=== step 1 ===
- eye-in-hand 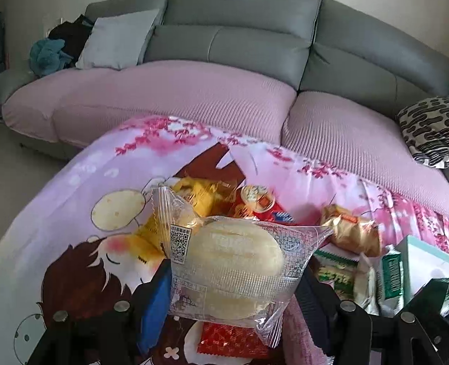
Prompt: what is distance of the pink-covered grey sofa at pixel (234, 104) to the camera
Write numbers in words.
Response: Fifty-three centimetres.

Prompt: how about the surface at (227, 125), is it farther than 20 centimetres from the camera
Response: Yes.

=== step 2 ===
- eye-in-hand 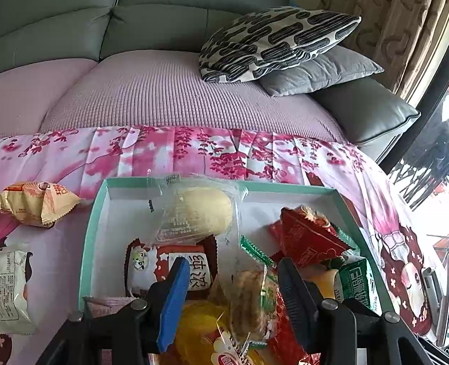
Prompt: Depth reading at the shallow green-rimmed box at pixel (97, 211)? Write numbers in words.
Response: Eighteen centimetres.

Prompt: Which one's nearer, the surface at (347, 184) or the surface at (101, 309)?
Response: The surface at (101, 309).

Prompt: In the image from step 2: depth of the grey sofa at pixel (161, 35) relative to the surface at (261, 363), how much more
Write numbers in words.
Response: Fifty-seven centimetres.

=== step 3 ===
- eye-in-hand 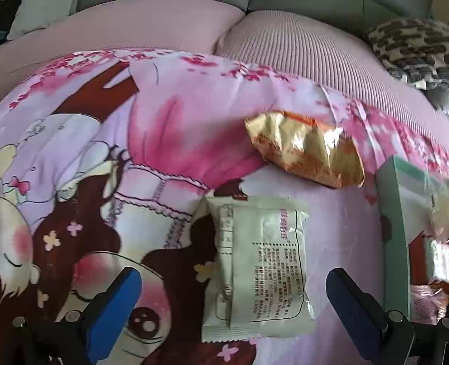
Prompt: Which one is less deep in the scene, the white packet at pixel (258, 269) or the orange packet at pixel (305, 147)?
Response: The white packet.

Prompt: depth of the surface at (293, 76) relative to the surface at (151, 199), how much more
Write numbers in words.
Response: Thirteen centimetres.

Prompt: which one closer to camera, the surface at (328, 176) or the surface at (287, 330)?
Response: The surface at (287, 330).

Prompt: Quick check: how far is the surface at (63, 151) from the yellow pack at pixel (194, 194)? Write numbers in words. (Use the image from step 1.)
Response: Eighty centimetres.

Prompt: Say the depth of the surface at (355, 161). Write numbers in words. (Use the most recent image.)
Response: Thirteen centimetres.

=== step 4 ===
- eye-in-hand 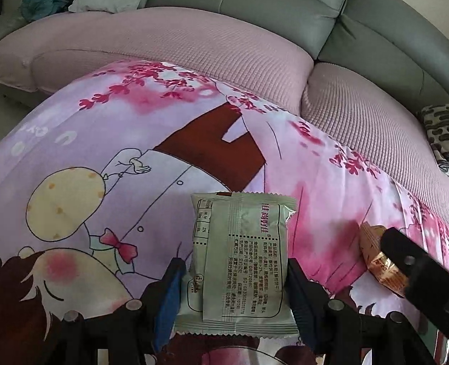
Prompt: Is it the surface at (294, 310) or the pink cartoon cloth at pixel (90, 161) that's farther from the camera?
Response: The pink cartoon cloth at pixel (90, 161).

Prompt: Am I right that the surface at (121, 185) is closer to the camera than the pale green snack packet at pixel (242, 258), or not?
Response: No.

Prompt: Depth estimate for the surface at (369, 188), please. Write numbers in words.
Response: Twenty-two centimetres.

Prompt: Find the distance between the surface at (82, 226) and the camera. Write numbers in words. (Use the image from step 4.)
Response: Twelve centimetres.

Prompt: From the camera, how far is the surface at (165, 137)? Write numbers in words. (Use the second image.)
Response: Thirty-one centimetres.

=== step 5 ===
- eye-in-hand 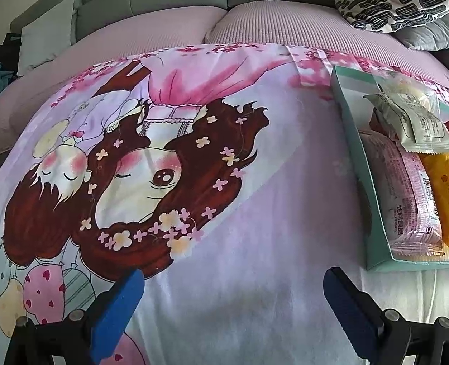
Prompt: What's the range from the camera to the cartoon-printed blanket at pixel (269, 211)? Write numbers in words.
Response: Fifteen centimetres.

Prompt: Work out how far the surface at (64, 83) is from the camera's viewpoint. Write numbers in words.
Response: Thirty-five centimetres.

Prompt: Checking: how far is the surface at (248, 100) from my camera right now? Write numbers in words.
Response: Twenty-three centimetres.

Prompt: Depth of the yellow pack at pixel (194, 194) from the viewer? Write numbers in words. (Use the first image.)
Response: Twenty centimetres.

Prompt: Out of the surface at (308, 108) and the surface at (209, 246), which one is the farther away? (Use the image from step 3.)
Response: The surface at (308, 108).

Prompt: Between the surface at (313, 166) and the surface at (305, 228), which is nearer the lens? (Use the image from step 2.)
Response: The surface at (305, 228).

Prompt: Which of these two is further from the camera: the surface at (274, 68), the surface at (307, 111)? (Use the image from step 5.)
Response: The surface at (274, 68).

